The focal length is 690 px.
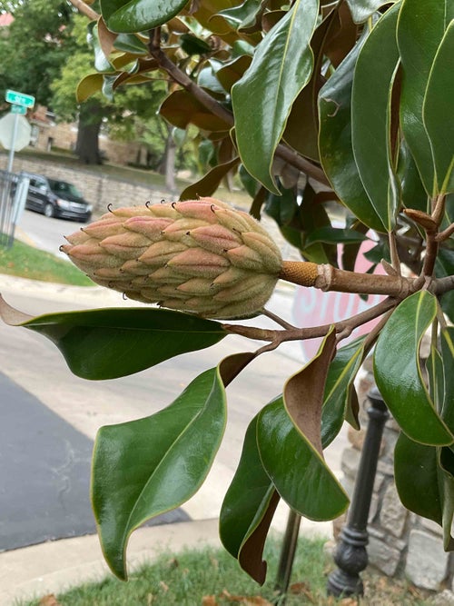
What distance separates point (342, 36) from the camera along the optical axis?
1141 millimetres

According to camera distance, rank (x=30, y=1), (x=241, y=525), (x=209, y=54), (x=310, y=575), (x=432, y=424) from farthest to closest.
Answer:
(x=30, y=1) > (x=310, y=575) > (x=209, y=54) > (x=241, y=525) > (x=432, y=424)

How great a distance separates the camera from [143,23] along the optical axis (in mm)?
925

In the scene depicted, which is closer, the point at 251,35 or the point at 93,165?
the point at 251,35

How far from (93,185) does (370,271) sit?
27.6 m

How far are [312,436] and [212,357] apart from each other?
8.75 metres

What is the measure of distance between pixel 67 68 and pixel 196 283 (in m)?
27.8

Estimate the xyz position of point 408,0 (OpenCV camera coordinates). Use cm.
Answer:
(20, -34, 78)

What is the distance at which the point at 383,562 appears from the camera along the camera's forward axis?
3.73 meters

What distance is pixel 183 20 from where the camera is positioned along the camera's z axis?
208 centimetres

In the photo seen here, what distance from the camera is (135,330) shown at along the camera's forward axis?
2.83 feet

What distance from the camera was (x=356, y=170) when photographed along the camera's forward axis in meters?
0.95

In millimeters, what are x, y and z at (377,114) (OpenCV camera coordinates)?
(186, -234, 858)

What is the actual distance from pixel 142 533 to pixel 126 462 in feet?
13.6

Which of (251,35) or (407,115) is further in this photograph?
(251,35)

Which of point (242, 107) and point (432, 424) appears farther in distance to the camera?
point (242, 107)

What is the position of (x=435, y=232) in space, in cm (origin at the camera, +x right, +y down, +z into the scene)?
(25, -8, 82)

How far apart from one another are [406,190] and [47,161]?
1255 inches

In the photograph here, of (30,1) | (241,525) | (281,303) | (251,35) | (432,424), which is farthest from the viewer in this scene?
(30,1)

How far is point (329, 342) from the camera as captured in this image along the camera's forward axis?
73 cm

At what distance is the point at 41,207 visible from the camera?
2322 cm

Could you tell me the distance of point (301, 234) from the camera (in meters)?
1.77

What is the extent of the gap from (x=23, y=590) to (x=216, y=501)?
1.89m
